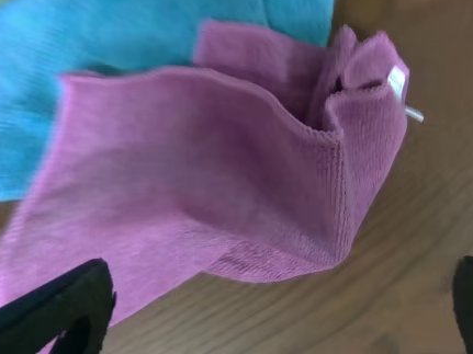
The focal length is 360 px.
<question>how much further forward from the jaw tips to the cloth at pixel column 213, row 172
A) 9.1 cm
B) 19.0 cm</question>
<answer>A</answer>
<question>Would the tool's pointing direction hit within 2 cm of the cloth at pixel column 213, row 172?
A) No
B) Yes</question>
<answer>A</answer>
